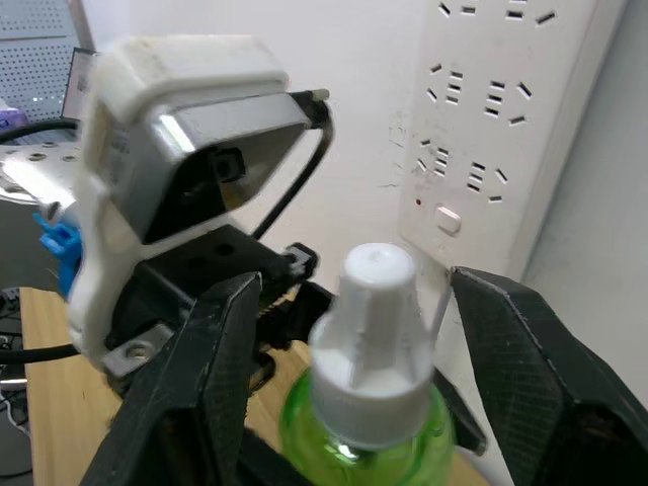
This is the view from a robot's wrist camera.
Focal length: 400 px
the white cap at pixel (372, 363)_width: 3 cm
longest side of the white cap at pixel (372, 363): 5 cm
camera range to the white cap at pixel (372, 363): 9 cm
